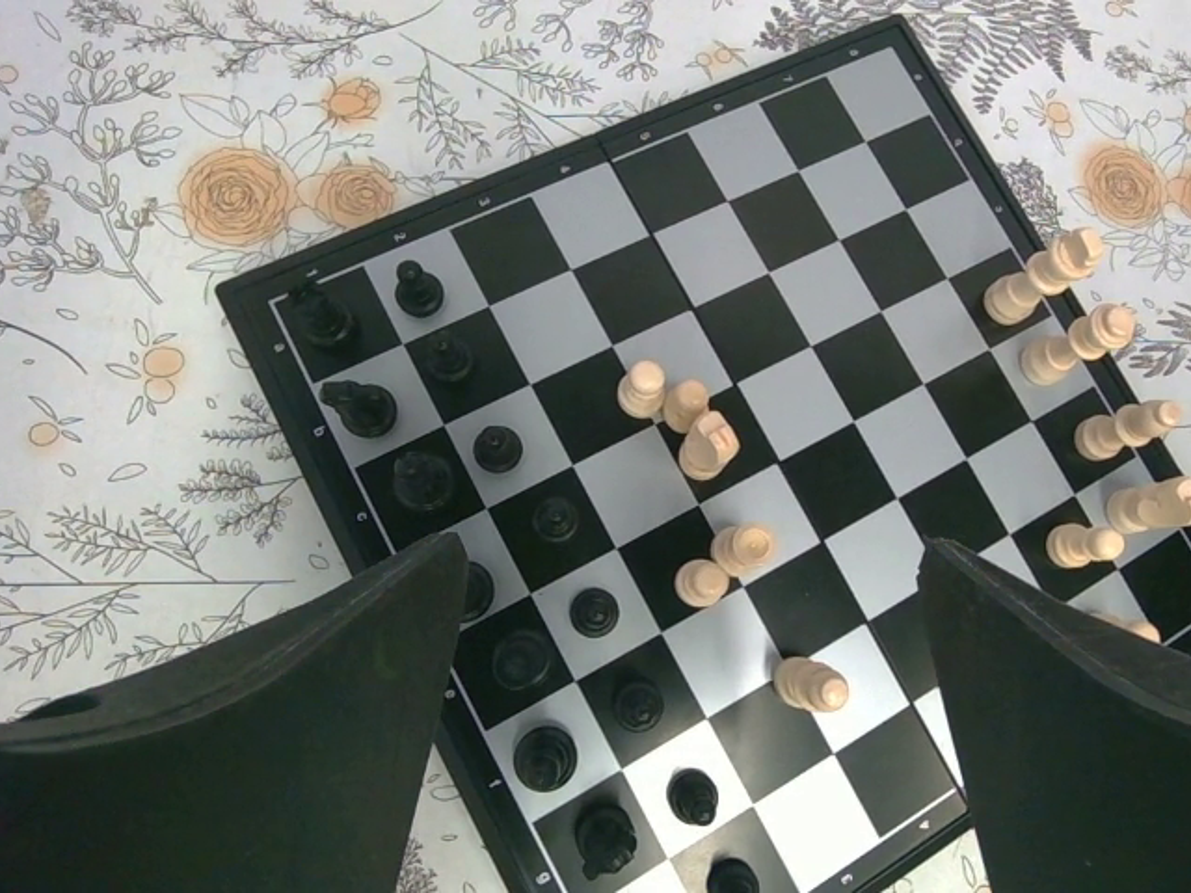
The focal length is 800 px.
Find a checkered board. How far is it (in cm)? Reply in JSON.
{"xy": [765, 240], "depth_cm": 29.7}
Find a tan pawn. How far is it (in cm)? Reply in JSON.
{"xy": [810, 687], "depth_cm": 23.6}
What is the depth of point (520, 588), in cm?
25.9
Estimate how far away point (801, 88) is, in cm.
31.3
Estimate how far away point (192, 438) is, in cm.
26.8
